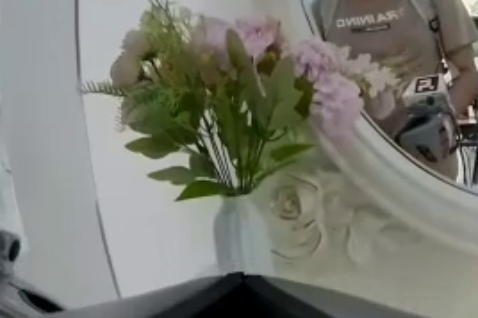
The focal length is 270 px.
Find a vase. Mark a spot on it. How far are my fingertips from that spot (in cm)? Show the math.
Where the fingertips would meet: pixel (227, 274), depth ~ 10.7 cm
Vase: pixel (241, 243), depth ~ 25.3 cm
Ahead = object depth - fingertip depth = 25.3 - 10.7 = 14.6 cm
Right of the fingertips ~ 0.5 cm
Down from the fingertips ~ 4.1 cm
Total distance = sqrt(ahead**2 + right**2 + down**2) = sqrt(14.6**2 + 0.5**2 + 4.1**2) = 15.2 cm
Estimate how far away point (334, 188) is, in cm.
28.7
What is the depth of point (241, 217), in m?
0.258
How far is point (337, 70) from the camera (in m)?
0.191
